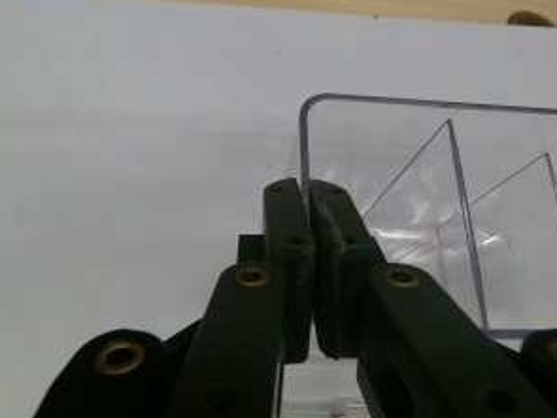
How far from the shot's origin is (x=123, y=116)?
0.705 ft

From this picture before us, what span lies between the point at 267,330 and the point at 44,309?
15.5 cm

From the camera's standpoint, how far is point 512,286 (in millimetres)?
223

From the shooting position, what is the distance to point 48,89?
0.212m

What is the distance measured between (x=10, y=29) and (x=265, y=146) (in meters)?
0.153

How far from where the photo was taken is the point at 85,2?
0.235 metres

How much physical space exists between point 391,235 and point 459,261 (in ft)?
0.125

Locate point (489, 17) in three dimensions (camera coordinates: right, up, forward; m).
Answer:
(0.167, 0.150, 0.324)

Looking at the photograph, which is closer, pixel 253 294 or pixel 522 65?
pixel 253 294

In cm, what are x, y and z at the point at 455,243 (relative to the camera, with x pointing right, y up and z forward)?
(9.3, -1.8, 21.6)

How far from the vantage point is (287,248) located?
0.273 ft

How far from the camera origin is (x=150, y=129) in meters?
0.215

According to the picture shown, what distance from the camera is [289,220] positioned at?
0.310 feet

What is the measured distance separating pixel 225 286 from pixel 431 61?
248 millimetres

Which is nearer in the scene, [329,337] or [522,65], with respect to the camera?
[329,337]

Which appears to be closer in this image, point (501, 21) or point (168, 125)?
point (168, 125)

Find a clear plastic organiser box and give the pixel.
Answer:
(535, 220)

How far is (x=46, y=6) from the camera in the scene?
230 mm
